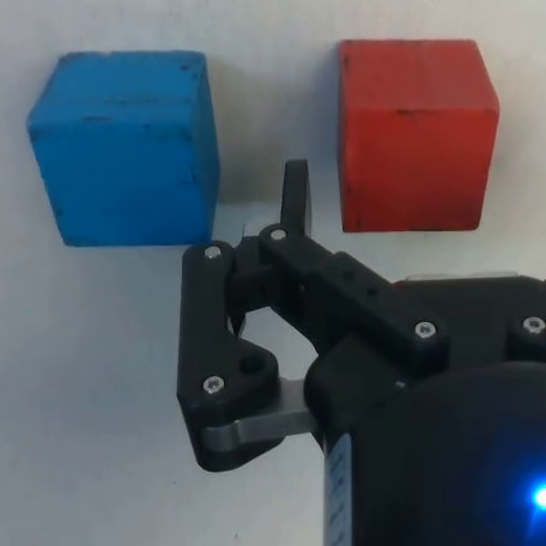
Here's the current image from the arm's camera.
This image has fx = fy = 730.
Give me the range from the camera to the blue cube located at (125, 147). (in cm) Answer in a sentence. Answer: The depth of the blue cube located at (125, 147) is 22.7 centimetres.
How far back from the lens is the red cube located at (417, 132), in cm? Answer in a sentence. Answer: From the lens, the red cube located at (417, 132) is about 22.9 centimetres away.
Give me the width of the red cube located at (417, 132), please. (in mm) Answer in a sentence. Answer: The estimated width of the red cube located at (417, 132) is 49 millimetres.
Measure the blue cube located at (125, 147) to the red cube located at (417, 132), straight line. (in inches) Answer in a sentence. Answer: The red cube located at (417, 132) lies at a distance from the blue cube located at (125, 147) of about 3.6 inches.
